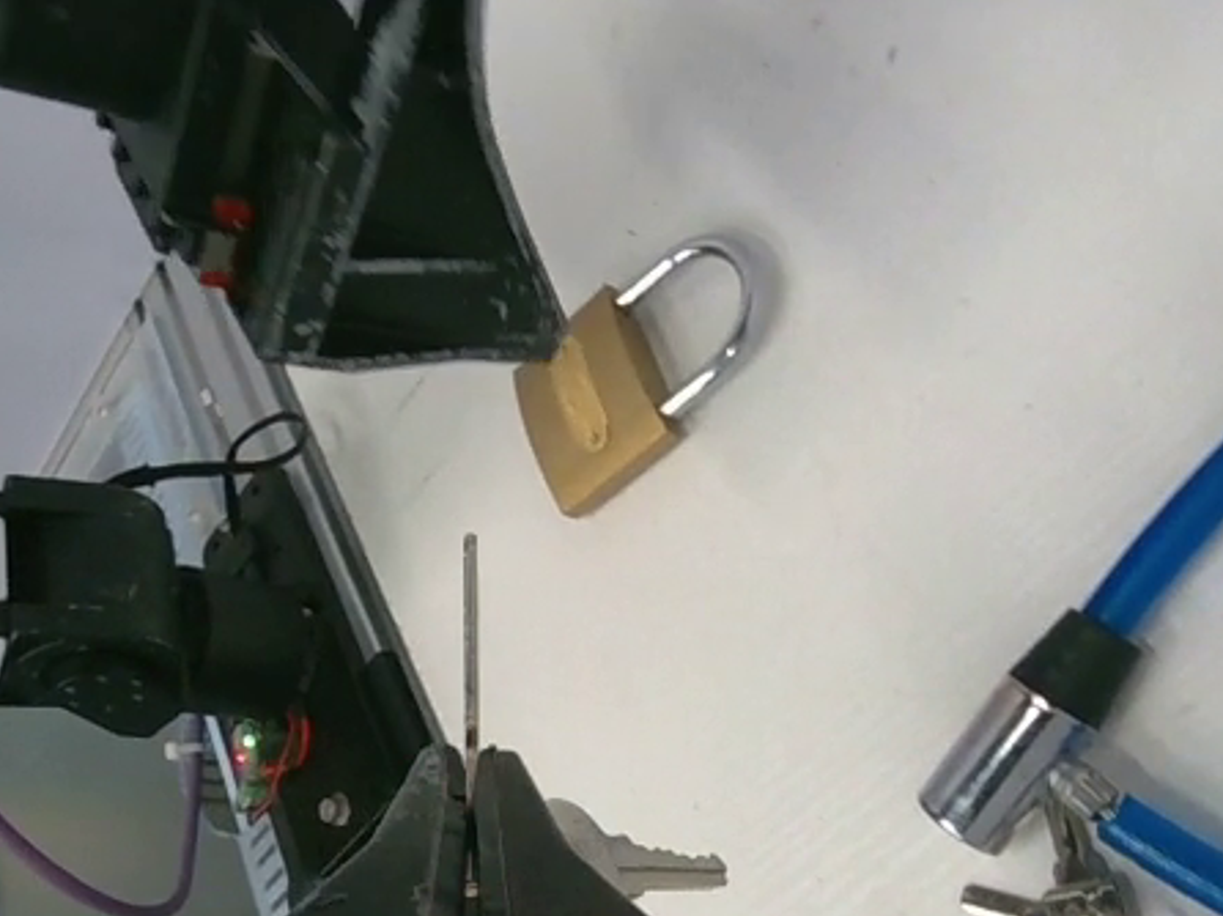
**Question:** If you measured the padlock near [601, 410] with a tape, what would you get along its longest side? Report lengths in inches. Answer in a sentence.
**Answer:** Tip to tip, the padlock near [601, 410] measures about 3.8 in.

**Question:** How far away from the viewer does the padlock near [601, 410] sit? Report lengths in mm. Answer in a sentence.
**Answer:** The padlock near [601, 410] sits 406 mm from the camera.

